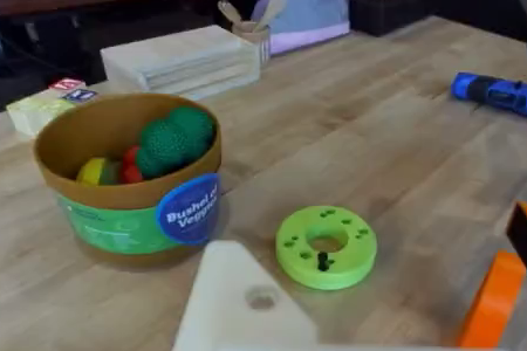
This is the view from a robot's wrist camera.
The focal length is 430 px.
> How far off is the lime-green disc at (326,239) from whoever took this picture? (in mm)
407 mm
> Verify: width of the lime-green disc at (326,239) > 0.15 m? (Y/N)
N
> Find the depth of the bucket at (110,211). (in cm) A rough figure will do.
31 cm
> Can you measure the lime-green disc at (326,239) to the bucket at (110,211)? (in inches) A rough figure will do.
7 in
